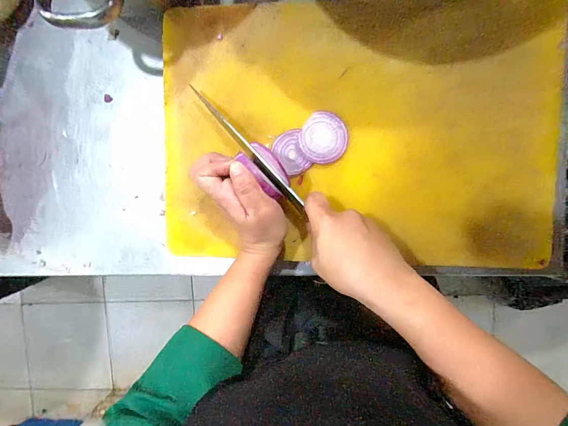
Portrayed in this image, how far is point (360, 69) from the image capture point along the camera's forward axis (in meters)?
0.344

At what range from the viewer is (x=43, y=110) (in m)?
0.415

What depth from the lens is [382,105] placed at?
34.5 cm

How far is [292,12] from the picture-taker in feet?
1.139

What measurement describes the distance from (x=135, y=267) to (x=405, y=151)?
1.245ft

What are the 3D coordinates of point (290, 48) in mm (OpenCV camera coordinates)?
(8, -192, 352)

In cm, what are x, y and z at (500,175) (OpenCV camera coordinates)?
(23.8, -4.1, 33.1)

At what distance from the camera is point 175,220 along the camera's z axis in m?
0.370

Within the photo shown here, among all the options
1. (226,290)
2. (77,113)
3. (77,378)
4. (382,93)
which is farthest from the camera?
(77,378)

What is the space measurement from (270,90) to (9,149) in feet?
1.224

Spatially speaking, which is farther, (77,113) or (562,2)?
(77,113)

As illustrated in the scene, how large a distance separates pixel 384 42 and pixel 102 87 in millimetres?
363

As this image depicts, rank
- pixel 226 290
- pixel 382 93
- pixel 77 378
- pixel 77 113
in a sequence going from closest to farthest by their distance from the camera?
pixel 226 290, pixel 382 93, pixel 77 113, pixel 77 378

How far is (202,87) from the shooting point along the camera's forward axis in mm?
358

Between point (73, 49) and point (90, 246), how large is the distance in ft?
0.881

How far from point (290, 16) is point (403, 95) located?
0.159 metres

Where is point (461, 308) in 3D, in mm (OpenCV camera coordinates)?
(726, 391, 1232)

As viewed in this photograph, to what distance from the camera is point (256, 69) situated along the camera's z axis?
0.358m

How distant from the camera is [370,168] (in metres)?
0.351

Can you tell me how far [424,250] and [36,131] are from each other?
0.528 meters

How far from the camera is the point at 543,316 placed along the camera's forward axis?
1.075 meters

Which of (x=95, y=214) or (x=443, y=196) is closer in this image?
(x=443, y=196)

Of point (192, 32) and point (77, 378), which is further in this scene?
point (77, 378)
